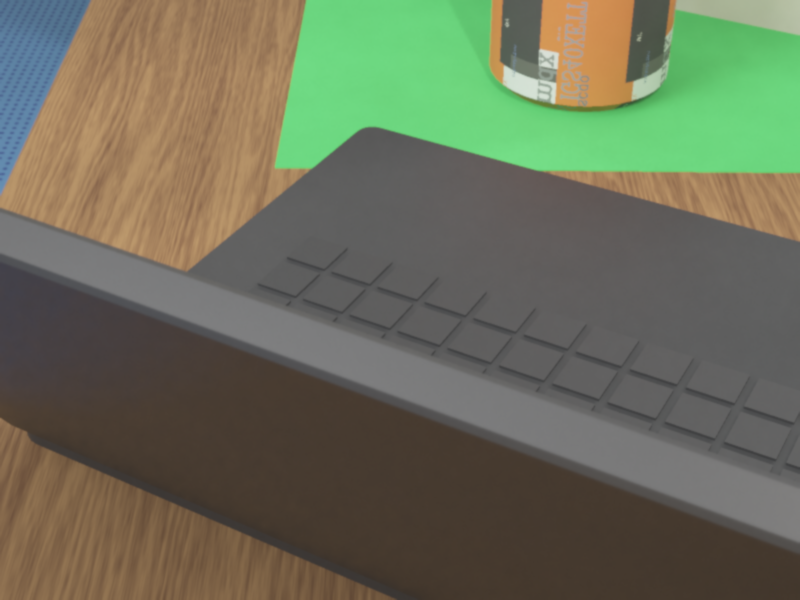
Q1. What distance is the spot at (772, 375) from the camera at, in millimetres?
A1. 436 mm

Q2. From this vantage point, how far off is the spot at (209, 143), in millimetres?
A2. 585 mm

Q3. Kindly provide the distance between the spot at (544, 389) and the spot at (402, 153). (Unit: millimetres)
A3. 158 mm

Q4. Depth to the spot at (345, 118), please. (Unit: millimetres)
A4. 603 mm

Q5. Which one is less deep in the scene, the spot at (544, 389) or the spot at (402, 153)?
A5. the spot at (544, 389)

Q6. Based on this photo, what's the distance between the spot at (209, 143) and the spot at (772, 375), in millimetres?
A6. 269 mm

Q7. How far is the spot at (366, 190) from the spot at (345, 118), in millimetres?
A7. 83 mm

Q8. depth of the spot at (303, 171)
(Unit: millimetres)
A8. 566 mm

